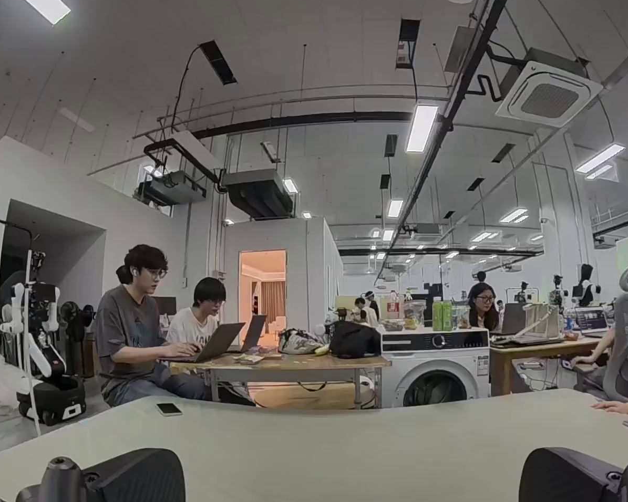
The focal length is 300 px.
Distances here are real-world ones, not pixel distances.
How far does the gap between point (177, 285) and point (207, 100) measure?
3892 millimetres

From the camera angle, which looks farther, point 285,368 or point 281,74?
point 281,74

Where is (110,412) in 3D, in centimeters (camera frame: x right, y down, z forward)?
(-80.4, 56.3, 86.2)

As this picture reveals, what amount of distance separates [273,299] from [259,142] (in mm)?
3798

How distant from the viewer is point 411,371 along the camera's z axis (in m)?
1.36

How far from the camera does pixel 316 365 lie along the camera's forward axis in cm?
124.5

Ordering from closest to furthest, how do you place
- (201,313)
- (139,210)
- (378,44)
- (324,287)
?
(201,313), (378,44), (139,210), (324,287)

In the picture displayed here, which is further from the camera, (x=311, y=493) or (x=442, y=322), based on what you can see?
(x=442, y=322)

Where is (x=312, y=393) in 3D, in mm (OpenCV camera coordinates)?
(-23, 864, 1689)

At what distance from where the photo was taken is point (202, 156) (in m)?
4.58

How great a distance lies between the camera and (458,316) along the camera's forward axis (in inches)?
56.98

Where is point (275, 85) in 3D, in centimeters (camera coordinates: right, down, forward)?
(-78.0, -314.4, 519.1)

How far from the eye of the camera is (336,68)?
4749 millimetres

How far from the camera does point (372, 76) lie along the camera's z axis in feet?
15.91

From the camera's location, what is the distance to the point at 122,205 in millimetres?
4820

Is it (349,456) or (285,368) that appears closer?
(349,456)

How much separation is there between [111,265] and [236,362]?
4.42 meters

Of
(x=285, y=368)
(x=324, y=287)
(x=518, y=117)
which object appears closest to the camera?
(x=285, y=368)

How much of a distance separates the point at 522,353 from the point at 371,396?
0.85 metres

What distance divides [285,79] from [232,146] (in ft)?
7.38

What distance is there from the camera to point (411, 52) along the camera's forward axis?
4.20 m

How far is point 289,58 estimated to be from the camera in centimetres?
459.2

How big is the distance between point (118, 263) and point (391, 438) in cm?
529.8
